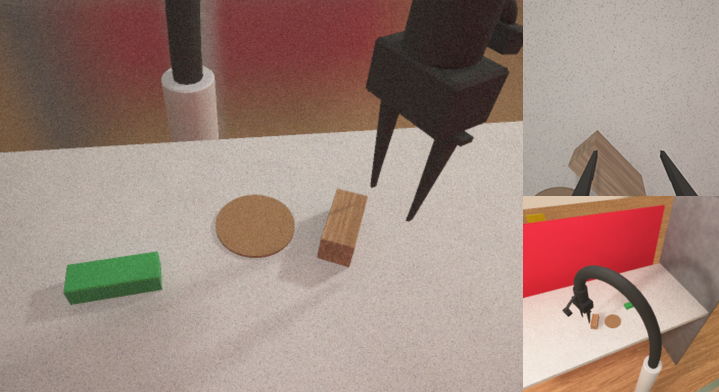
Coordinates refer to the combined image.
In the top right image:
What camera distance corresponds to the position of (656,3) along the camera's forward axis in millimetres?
197

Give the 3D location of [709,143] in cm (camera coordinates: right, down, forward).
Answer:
(10.8, 5.6, 23.7)

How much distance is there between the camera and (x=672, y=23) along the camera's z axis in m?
0.202

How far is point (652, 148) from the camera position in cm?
23.6

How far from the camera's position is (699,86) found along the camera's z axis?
220 mm

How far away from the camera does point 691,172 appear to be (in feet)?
0.805

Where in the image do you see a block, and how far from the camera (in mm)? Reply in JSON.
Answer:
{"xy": [609, 173], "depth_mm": 199}

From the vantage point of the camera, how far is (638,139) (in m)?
0.232

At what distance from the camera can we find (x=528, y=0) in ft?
0.628

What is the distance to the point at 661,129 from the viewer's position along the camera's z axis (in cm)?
23.0
